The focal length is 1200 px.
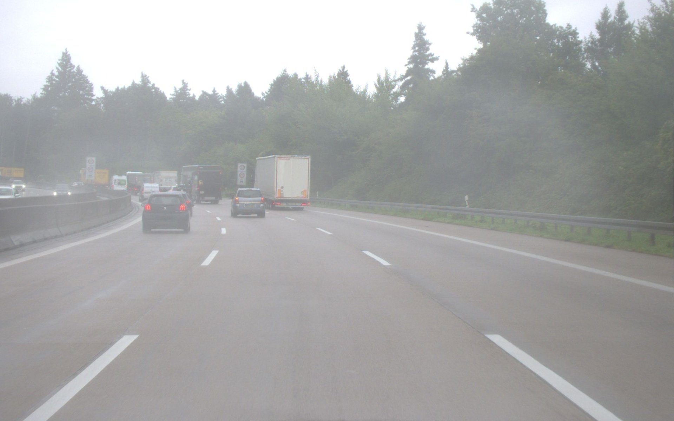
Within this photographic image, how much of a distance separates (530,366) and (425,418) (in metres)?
2.78

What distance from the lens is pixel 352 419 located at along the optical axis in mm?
8132

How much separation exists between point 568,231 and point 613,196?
35.0 ft

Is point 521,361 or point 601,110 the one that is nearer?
point 521,361

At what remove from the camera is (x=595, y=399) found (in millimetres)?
8843

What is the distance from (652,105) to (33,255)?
3501 cm

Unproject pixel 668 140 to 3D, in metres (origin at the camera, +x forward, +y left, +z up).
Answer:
(50.22, -13.92, 2.73)

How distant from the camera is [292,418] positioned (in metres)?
8.17

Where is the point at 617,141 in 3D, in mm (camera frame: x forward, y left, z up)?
(60380, -14199, 3213)

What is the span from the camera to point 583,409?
8.42 m

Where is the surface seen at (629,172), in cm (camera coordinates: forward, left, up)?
(4849, -1187, 135)

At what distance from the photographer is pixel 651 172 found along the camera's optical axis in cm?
4495

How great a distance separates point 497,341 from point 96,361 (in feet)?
13.5

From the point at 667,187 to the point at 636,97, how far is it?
9.68 m

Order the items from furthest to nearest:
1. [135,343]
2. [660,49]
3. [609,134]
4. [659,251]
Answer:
[609,134] > [660,49] > [659,251] > [135,343]

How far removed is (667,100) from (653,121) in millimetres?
2142

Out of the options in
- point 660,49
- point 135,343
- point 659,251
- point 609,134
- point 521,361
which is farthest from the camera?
point 609,134

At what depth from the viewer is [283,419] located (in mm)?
8052

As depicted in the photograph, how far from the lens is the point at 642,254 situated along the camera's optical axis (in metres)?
29.0

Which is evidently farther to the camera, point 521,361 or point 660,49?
point 660,49

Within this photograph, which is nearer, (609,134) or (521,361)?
(521,361)

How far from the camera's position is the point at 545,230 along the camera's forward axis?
43.5m

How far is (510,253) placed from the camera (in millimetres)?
29300
